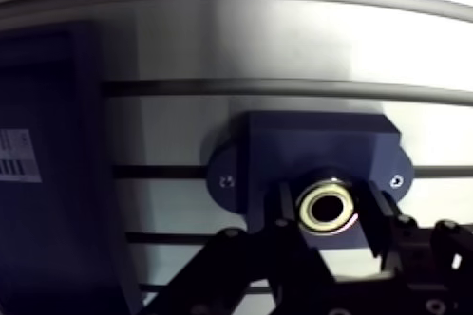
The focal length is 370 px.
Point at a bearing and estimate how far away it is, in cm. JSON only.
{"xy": [327, 210], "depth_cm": 17.9}
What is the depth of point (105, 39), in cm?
16.2
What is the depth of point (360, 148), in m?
0.173
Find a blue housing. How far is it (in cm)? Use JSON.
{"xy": [319, 139], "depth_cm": 16.9}
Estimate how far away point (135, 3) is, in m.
0.156
